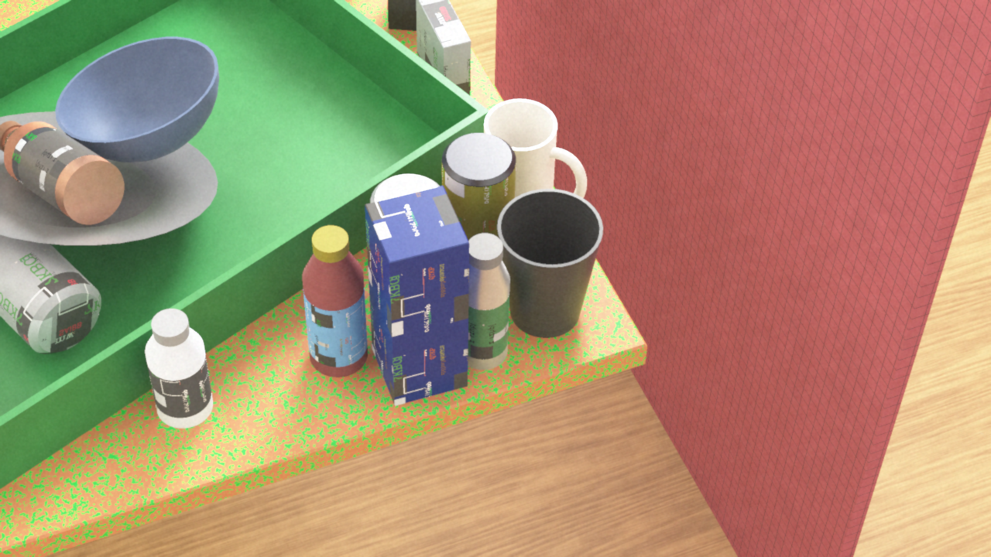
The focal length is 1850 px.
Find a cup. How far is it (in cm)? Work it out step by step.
Location: (548, 241)
Edge pixels: (544, 188), (566, 332)
Span in pixels = √((566 - 544)² + (332 - 188)²) = 146 px
Physical span ≈ 13.2 cm
Distance = focal length · physical span / span in pixels = 1850 · 13.2 / 146 = 167.3 cm
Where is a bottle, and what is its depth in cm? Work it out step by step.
Location: (334, 305)
Edge pixels: (304, 303), (363, 298)
Span in pixels = √((363 - 304)² + (303 - 298)²) = 59 px
Physical span ≈ 5.0 cm
Distance = focal length · physical span / span in pixels = 1850 · 5.0 / 59 = 156.8 cm
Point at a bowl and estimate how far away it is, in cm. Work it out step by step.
Location: (141, 99)
Edge pixels: (61, 128), (219, 76)
Span in pixels = √((219 - 61)² + (128 - 76)²) = 166 px
Physical span ≈ 15.6 cm
Distance = focal length · physical span / span in pixels = 1850 · 15.6 / 166 = 173.9 cm
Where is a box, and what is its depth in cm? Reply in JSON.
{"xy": [444, 42], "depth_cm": 180.0}
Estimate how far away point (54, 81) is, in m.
1.862
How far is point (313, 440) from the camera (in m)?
1.586
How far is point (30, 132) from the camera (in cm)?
166.0
